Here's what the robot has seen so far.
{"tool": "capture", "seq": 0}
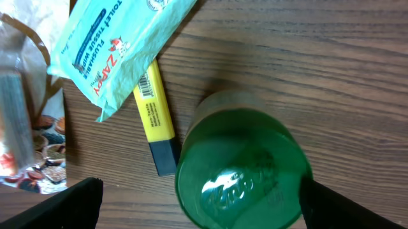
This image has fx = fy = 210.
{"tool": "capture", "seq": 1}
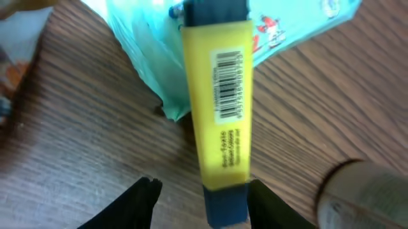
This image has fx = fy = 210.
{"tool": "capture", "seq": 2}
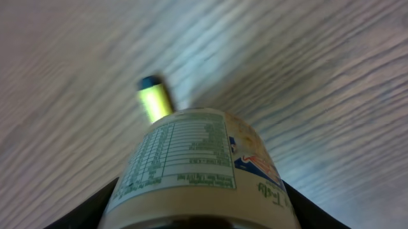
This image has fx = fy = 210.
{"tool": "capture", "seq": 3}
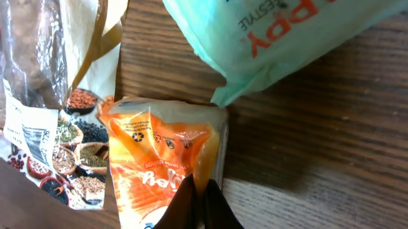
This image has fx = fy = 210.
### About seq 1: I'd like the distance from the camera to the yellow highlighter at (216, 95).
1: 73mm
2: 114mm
1

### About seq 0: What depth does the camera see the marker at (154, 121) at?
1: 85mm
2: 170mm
2

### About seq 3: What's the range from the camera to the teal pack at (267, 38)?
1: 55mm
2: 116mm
1

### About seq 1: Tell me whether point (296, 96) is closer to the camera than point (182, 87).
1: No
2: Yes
1

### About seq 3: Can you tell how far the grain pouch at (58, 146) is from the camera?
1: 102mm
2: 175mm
1

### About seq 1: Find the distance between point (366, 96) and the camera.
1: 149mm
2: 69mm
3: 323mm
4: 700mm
1

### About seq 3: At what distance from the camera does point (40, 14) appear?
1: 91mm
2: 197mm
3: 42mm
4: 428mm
1

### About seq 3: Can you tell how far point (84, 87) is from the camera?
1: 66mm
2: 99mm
2

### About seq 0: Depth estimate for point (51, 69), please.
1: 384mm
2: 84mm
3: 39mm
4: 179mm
4

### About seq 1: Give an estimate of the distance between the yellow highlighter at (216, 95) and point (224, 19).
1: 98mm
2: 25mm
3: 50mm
2

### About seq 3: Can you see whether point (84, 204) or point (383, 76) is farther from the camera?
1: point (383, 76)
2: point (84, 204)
2

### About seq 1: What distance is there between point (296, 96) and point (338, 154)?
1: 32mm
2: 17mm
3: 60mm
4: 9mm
3

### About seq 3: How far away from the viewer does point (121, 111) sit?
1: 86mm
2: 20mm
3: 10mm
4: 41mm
1

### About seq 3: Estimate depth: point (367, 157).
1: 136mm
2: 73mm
2

